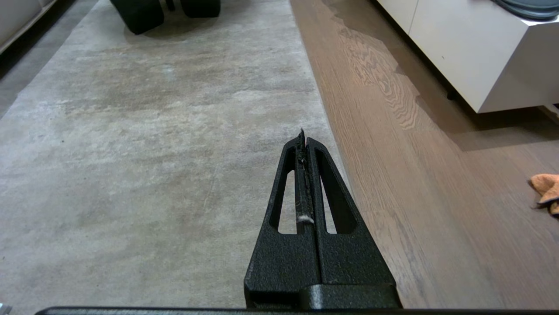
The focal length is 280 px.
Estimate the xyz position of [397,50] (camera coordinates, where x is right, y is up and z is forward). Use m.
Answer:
(0.592, 0.561, 1.428)

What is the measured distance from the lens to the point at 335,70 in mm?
1340

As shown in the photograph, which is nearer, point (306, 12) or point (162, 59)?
point (162, 59)

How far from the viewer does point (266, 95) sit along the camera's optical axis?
1238 millimetres

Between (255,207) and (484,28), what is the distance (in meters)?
0.883

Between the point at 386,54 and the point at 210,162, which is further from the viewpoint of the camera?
the point at 386,54

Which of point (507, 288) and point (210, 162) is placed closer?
point (507, 288)

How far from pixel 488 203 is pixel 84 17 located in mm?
2484

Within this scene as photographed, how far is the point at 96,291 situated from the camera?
743 mm

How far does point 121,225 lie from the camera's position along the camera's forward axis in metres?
0.861

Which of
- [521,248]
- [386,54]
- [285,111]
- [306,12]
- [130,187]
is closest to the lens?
[521,248]

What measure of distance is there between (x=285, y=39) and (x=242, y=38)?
0.798ft

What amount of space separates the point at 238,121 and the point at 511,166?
0.968m

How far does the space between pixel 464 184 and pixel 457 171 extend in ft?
0.175

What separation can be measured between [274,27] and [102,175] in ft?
4.010

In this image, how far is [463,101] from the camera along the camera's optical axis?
1.149 m

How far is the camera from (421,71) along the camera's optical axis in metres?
1.299

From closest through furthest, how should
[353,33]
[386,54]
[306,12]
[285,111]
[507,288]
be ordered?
1. [507,288]
2. [285,111]
3. [386,54]
4. [353,33]
5. [306,12]

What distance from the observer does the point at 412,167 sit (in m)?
0.945

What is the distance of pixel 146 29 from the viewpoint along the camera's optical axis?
1.712 m

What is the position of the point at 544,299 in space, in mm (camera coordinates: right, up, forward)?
(626, -325, 668)

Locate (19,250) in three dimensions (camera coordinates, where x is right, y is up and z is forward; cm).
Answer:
(-76.7, -25.9, 82.7)

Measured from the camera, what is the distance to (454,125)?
1.060m
